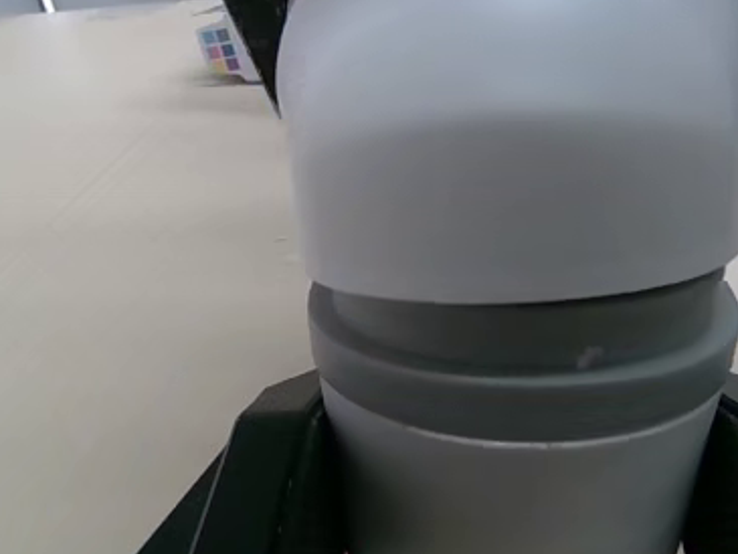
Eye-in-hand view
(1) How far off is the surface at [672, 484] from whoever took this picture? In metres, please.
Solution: The depth is 0.071 m.
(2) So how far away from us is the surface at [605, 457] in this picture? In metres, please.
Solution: I'd estimate 0.065 m.
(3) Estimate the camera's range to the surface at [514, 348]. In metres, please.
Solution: The surface at [514, 348] sits about 0.063 m away.
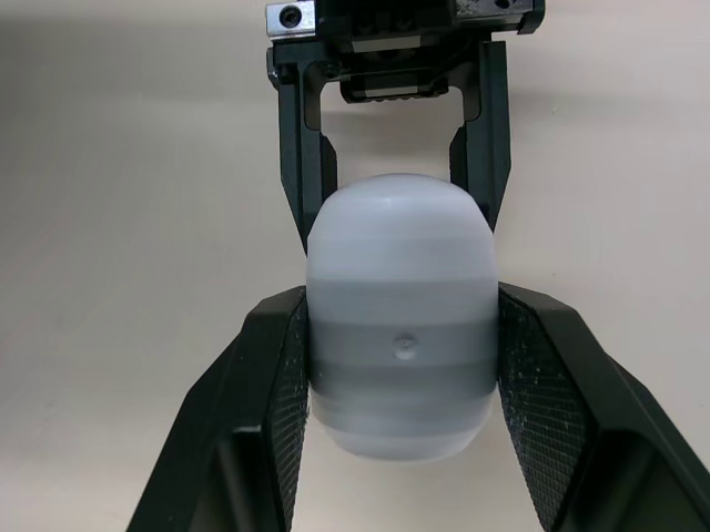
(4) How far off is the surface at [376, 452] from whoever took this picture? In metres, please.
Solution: The depth is 0.087 m.
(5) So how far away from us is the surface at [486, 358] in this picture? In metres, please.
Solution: I'd estimate 0.086 m.
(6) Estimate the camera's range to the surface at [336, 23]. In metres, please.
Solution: The surface at [336, 23] sits about 0.115 m away.
